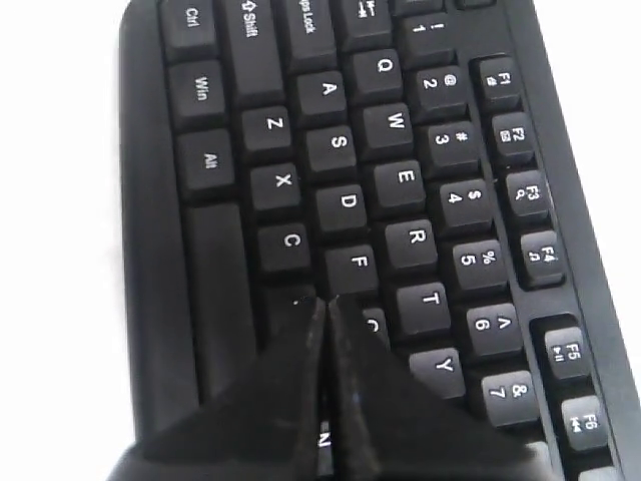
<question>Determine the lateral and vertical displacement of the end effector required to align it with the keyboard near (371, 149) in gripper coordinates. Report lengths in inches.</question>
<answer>The gripper should go 0.6 in to the right and 1.6 in up.</answer>
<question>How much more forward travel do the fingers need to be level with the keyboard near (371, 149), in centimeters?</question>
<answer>Estimated 5.0 cm.</answer>
